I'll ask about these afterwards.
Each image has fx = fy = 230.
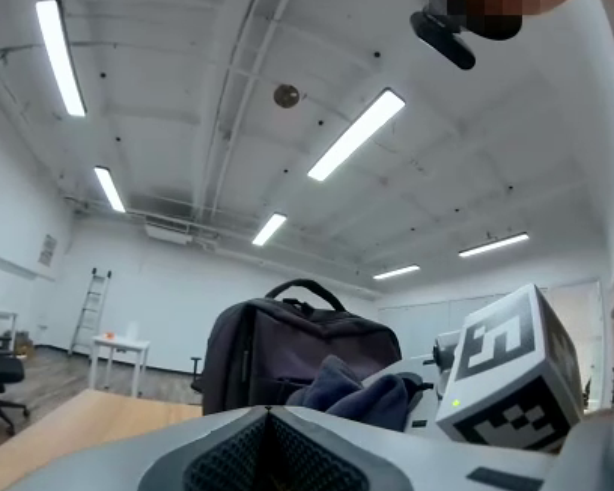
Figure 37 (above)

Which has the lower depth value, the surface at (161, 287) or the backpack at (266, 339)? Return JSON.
{"answer": "backpack at (266, 339)"}
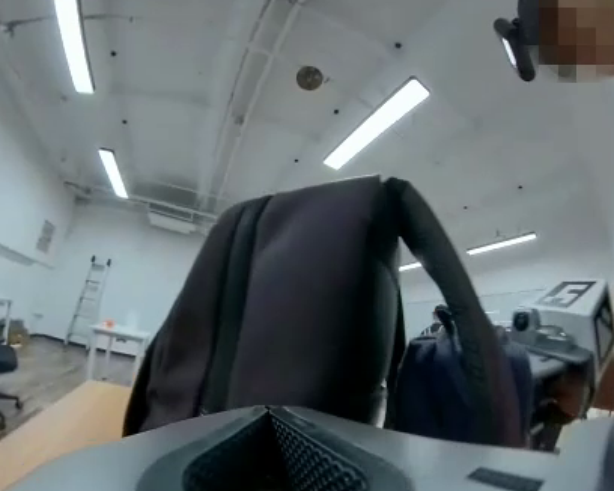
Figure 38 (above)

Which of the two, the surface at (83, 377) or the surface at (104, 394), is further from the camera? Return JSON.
{"answer": "surface at (83, 377)"}
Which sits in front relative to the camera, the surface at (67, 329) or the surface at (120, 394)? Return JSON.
{"answer": "surface at (120, 394)"}
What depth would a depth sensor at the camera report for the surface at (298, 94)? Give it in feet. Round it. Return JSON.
{"answer_ft": 8}
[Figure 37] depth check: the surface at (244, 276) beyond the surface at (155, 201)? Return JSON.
{"answer": true}
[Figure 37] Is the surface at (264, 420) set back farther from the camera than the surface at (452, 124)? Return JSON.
{"answer": false}
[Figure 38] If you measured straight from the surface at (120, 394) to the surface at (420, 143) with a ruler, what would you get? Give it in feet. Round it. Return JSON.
{"answer_ft": 13}
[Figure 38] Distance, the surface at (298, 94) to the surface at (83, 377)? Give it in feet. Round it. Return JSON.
{"answer_ft": 14}
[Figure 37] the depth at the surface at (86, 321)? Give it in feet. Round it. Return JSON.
{"answer_ft": 10}
